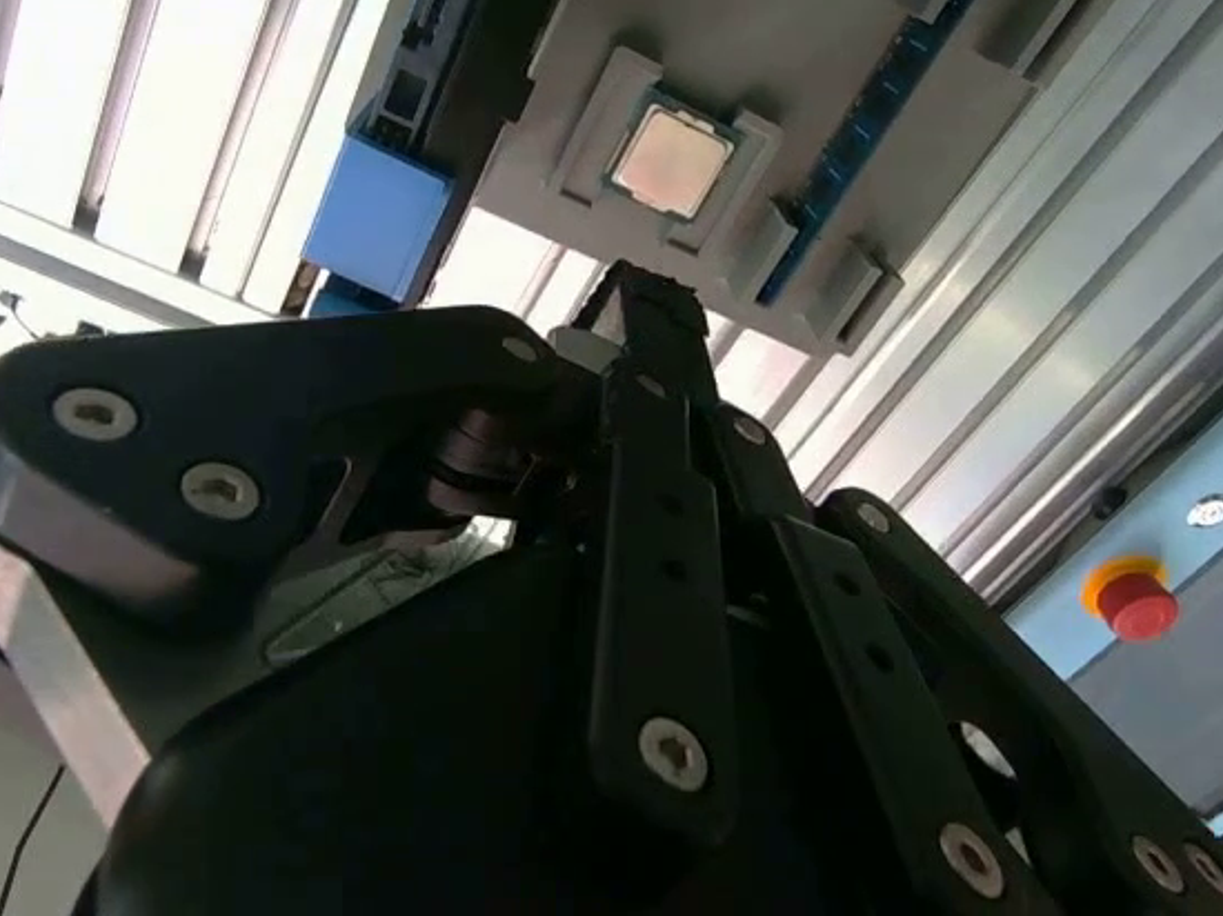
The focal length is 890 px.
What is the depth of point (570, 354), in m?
0.13
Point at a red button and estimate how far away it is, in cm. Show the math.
Pixel: (1137, 605)
Opposite edges: (1111, 580), (1163, 632)
Size in pixels = sqrt((1163 - 1111)**2 + (632 - 580)**2) = 74 px
Real size ~ 3.0 cm
Depth = focal length * real size / size in pixels = 890 * 3.0 / 74 = 36.1 cm
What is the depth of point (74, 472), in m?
0.07
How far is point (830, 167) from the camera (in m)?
0.30
